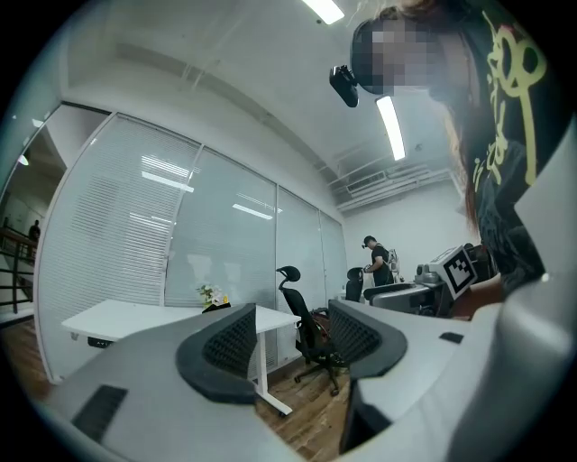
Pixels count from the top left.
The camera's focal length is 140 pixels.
depth of pixel <264, 351>: 31.9 inches
depth of pixel <357, 311>: 2.7 inches
depth of pixel <323, 213>: 111.2 inches
depth of pixel <189, 265>: 37.0 inches
depth of pixel <384, 139>: 79.7 inches
depth of pixel <211, 259>: 42.7 inches
pixel <341, 281> z-depth: 106.3 inches
line length pixel <264, 351> to pixel <323, 213>: 100.6 inches
